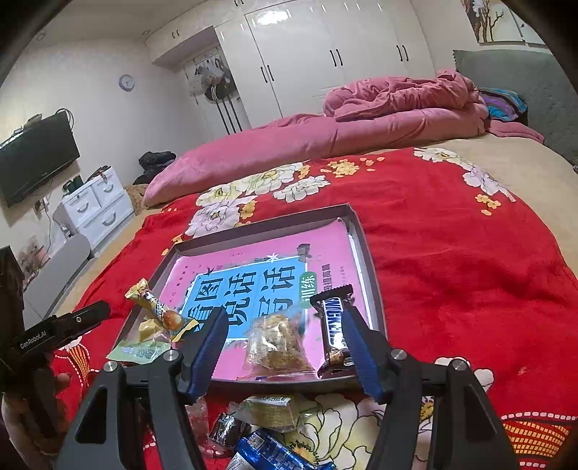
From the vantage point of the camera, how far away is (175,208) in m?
0.610

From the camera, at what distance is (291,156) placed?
58.7 centimetres

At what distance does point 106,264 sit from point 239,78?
2.514 m

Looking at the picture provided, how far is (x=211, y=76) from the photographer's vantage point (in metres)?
2.301

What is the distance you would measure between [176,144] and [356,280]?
3.025m

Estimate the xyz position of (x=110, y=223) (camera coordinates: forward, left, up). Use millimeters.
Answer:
(1205, 1262, 212)

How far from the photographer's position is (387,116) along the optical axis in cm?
53.7

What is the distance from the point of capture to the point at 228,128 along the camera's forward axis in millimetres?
2918

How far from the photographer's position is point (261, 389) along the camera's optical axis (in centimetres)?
14.1

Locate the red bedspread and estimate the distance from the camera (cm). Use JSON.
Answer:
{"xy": [452, 253], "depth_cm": 18.6}

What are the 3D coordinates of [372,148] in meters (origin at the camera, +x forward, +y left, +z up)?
(0.567, -0.254, 0.306)

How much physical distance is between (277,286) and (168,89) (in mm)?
3418

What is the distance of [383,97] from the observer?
20.93 inches

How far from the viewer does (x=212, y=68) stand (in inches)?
87.34

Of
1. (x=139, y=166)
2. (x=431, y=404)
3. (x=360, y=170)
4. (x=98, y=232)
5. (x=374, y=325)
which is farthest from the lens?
(x=139, y=166)

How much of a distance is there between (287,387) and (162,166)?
234.6 cm

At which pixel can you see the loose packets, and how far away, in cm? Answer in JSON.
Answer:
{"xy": [269, 410], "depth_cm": 12.3}

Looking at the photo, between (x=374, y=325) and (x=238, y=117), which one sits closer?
(x=374, y=325)

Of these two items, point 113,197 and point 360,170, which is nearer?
point 360,170
